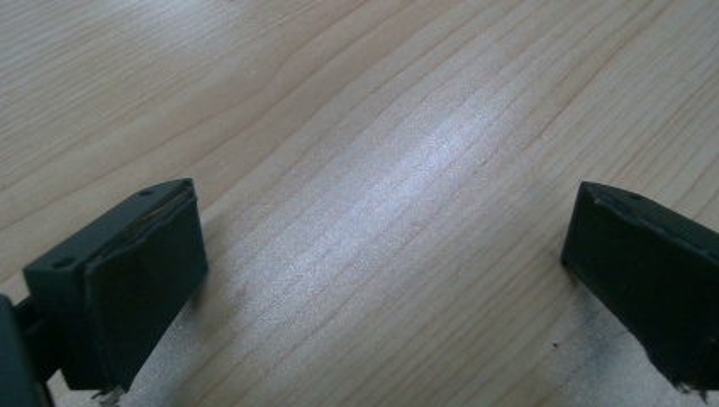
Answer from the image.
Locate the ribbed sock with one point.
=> I can't see the ribbed sock here.
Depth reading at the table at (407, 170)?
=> Approximately 4 inches.
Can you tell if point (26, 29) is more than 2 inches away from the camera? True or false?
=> True
